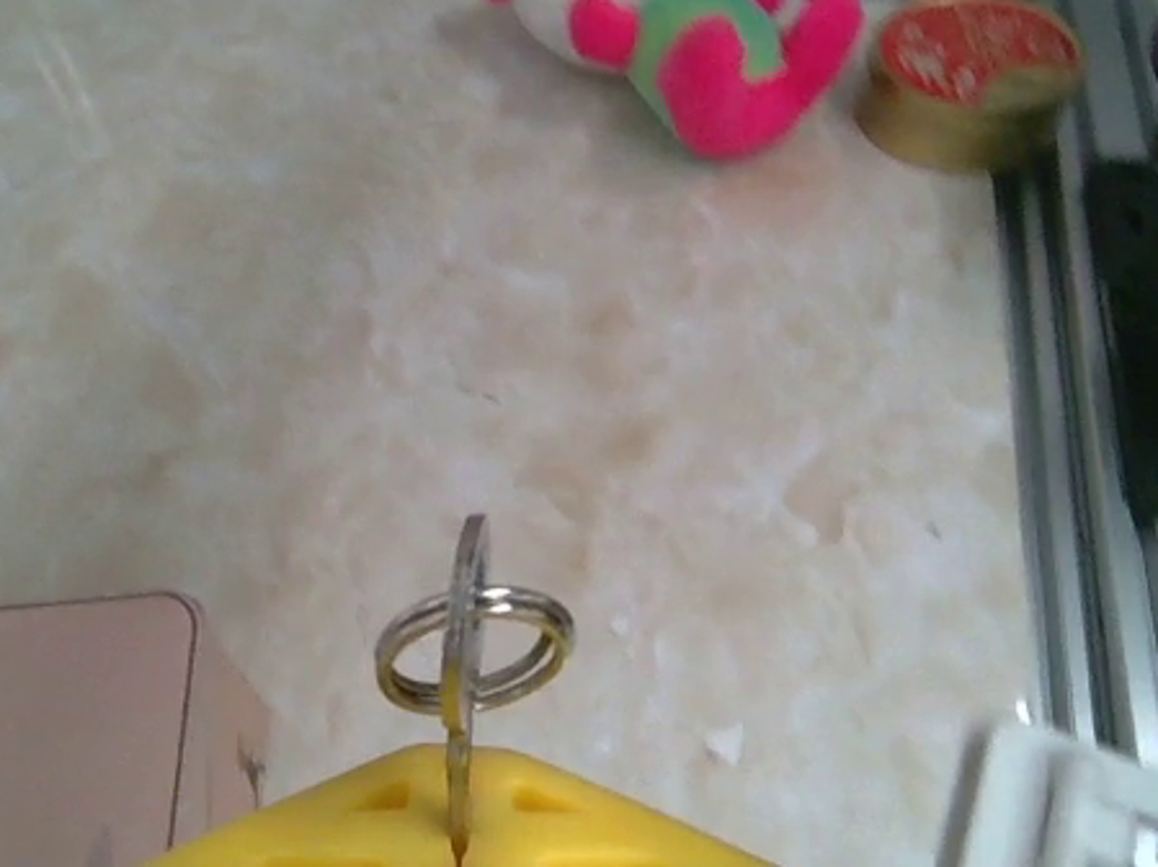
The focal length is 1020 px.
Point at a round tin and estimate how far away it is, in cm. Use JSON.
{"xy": [976, 68], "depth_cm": 48.6}
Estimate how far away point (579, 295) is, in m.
0.484
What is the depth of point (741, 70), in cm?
47.8
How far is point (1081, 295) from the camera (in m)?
0.442
